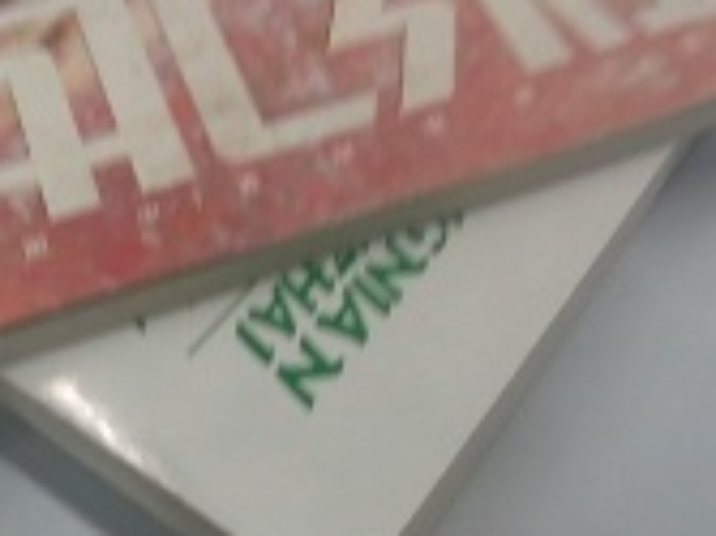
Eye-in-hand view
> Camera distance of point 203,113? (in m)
0.126 metres
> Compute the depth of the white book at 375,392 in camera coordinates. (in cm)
10.8 centimetres
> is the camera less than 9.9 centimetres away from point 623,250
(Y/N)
N
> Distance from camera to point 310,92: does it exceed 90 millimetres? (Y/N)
Y
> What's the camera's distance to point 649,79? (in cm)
12.9 centimetres
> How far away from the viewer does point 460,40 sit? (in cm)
13.4 centimetres
